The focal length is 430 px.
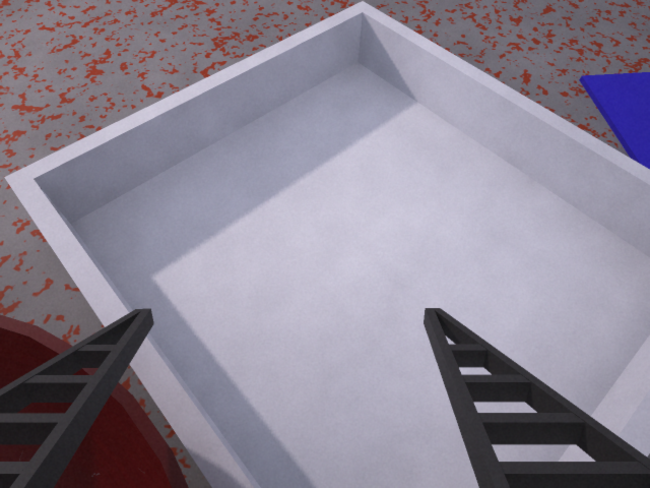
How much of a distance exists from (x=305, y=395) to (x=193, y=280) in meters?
0.065

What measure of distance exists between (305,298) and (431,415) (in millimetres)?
62

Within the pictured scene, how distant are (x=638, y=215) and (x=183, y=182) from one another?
0.197 metres

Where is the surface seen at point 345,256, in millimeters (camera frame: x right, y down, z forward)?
(9, 5, 182)

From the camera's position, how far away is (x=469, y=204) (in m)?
0.198

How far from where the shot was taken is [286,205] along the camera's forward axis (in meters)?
0.196

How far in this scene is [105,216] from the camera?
0.191 metres

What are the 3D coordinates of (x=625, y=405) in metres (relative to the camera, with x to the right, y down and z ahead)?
(0.091, 0.049, 0.132)

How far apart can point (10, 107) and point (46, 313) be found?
13.2 cm

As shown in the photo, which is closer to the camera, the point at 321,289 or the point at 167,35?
the point at 321,289

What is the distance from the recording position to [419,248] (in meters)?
0.185

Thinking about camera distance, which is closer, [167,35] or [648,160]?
[648,160]

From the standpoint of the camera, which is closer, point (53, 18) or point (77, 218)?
point (77, 218)

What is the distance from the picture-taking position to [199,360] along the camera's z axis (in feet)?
0.516

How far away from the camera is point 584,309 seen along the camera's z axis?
0.171 metres

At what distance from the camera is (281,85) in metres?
0.223

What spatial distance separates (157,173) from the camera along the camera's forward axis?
0.669ft
